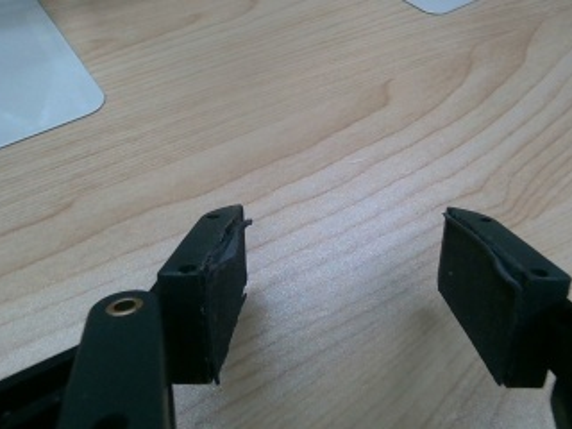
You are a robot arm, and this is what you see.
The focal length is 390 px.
In the real scene, point (x=569, y=165) and point (x=454, y=104) are separated by 0.050 meters, point to point.
Measured from the camera, point (x=449, y=370) is 0.098 meters away.
From the camera's viewpoint, the closer of point (x=454, y=349) and point (x=454, y=104) is point (x=454, y=349).
The camera sees point (x=193, y=24) at a depth of 0.200 meters.
